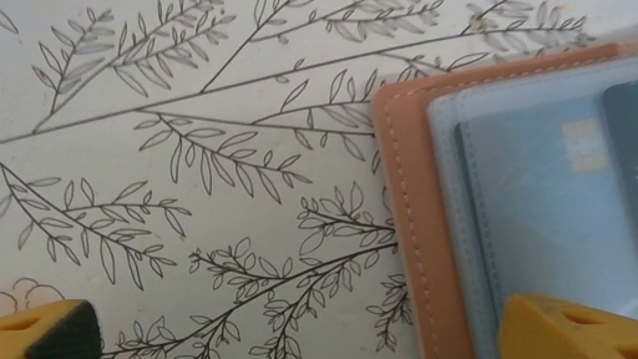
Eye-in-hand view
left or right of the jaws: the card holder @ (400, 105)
Right
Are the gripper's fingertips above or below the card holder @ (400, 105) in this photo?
Below
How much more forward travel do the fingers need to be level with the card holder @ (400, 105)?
Approximately 3.6 centimeters
